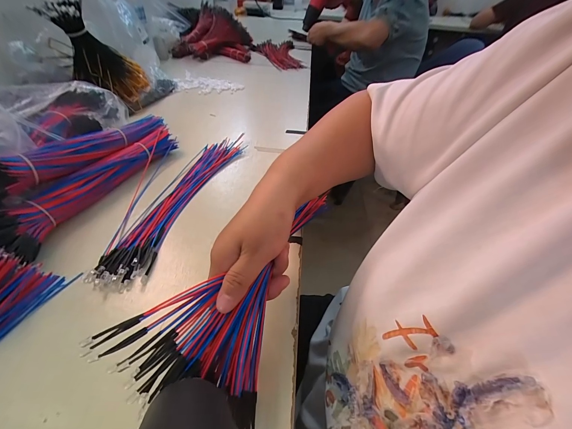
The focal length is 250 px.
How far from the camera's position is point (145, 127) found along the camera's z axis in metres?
0.459

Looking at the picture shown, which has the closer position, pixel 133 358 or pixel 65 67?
pixel 133 358

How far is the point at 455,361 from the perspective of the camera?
0.155 meters

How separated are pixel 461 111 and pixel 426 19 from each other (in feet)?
3.315

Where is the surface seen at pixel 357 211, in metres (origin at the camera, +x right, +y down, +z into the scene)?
(0.380, -0.017, 1.355)

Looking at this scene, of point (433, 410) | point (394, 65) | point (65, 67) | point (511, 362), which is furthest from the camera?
point (394, 65)

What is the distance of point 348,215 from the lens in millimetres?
1355

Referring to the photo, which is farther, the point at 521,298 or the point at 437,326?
the point at 437,326

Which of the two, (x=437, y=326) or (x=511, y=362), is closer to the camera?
(x=511, y=362)

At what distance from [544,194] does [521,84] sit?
0.247 ft

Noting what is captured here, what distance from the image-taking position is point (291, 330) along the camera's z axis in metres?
0.272

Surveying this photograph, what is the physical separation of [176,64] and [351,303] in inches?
37.33

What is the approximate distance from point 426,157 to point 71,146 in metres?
0.445

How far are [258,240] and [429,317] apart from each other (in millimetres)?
134

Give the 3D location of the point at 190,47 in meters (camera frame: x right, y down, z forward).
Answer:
(-0.310, -0.544, 0.826)

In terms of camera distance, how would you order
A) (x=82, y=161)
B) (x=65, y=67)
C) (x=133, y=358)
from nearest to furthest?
(x=133, y=358), (x=82, y=161), (x=65, y=67)

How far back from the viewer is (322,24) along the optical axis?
89.7cm

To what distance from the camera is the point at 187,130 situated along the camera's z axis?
61.7 centimetres

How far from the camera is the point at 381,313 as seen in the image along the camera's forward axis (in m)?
0.206

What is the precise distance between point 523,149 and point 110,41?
86.5 centimetres

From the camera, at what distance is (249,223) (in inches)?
8.45

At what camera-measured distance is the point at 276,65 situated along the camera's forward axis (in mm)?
875

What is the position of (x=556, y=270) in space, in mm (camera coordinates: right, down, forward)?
(137, 28, 129)
